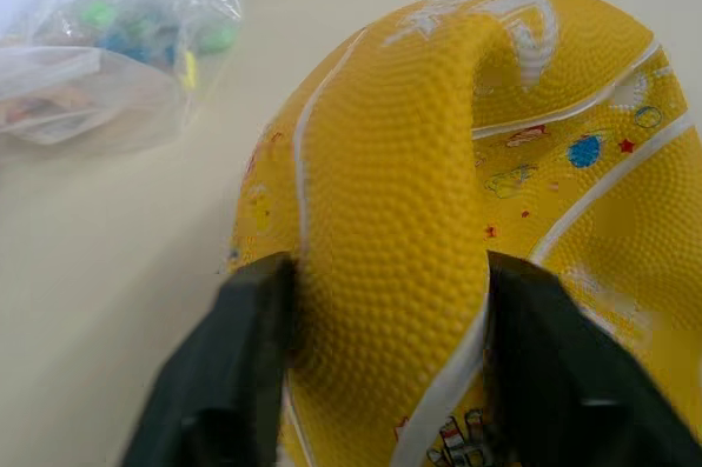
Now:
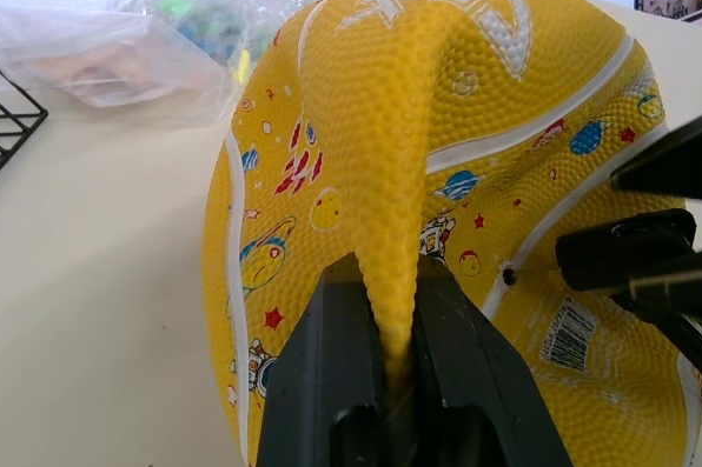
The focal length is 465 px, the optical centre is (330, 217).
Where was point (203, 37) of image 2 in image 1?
[136, 43]
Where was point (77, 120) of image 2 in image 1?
[25, 162]
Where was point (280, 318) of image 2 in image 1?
hidden
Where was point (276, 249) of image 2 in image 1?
hidden
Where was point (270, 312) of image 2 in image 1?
hidden
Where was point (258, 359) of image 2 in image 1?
hidden
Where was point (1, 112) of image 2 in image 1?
out of view
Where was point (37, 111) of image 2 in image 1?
out of view
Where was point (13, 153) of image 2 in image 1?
out of view
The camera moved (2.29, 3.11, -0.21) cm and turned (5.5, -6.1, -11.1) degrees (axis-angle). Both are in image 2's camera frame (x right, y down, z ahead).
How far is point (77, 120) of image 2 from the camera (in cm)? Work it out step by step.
Match in image 1: (25, 162)
Lens distortion: small
Without the rotation = (25, 162) rotated by (-5.5, 6.1, 11.1) degrees = (105, 160)
Disparity in y = 160 − 120 = 40 px
Pixels from centre = 160 − 217 = -57 px
Depth = (focal length × move down − pixels from centre × move ahead) / disparity = (465 × 3.11 − (-57) × (-0.21)) / 40 = (1446.15 − 11.97) / 40 = 1434.18 / 40 = 35.9 cm
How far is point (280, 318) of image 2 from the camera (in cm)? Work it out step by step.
Match in image 1: hidden, so can't triangulate
Depth by eye ≈ 11.2 cm
